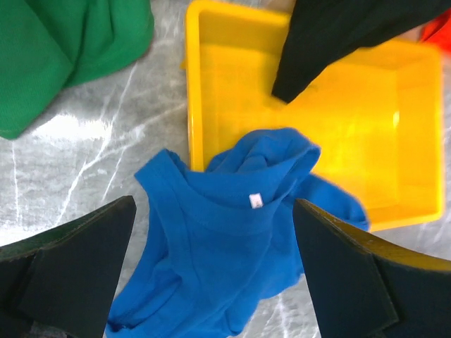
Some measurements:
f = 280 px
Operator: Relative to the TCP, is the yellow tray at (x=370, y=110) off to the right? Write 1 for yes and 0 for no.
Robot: 1
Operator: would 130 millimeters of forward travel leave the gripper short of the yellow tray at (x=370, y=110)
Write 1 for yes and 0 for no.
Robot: 1
